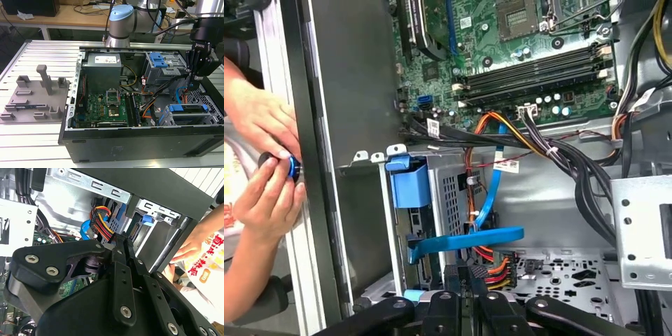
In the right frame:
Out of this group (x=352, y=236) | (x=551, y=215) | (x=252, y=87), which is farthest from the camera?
(x=252, y=87)

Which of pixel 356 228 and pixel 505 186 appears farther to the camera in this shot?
pixel 505 186

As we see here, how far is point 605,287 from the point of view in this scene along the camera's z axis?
0.767ft

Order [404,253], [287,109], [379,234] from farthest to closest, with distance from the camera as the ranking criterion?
1. [287,109]
2. [379,234]
3. [404,253]

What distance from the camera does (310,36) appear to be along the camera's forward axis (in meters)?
0.22

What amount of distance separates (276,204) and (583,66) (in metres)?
0.45

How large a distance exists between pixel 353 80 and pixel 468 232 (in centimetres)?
18.6

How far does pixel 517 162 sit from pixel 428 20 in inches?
6.53

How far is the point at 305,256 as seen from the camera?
490 millimetres

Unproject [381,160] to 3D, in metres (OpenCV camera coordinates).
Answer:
(-0.050, -0.008, 0.212)

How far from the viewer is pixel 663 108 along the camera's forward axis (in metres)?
0.15

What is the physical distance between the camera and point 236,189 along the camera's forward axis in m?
0.67

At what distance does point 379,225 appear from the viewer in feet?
0.97

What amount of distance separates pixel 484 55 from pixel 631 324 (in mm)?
279

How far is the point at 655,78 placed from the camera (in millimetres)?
261

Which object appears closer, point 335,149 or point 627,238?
point 627,238

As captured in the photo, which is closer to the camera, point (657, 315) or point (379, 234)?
point (657, 315)

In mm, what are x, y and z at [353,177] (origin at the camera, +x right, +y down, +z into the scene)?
(-89, 6, 268)

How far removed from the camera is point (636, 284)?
0.490 ft

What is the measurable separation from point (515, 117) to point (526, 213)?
11.5cm

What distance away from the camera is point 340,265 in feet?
0.74

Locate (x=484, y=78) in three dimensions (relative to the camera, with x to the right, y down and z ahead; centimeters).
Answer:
(4.3, -10.5, 31.2)

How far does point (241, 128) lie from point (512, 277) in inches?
17.86
